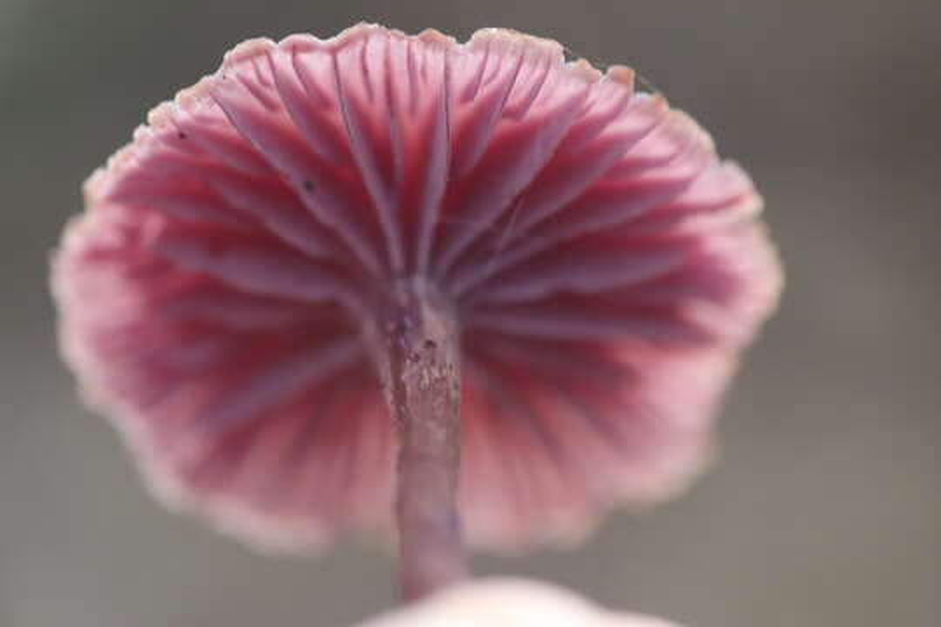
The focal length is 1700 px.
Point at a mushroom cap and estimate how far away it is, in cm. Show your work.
Location: (440, 202)
Edges: (58, 291), (779, 276)
Apparent size = sqrt((779 - 58)^2 + (291 - 276)^2) = 721 px
Physical size: about 3.6 cm
Distance from the camera = focal length * physical size / apparent size = 1700 * 3.6 / 721 = 8.5 cm
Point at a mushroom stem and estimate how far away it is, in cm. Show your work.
Location: (424, 436)
Edges: (417, 279), (431, 589)
Apparent size = sqrt((431 - 417)^2 + (589 - 279)^2) = 310 px
Physical size: about 1.5 cm
Distance from the camera = focal length * physical size / apparent size = 1700 * 1.5 / 310 = 8.2 cm
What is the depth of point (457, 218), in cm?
8.2
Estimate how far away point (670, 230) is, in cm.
8.4
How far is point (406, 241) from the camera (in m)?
0.083
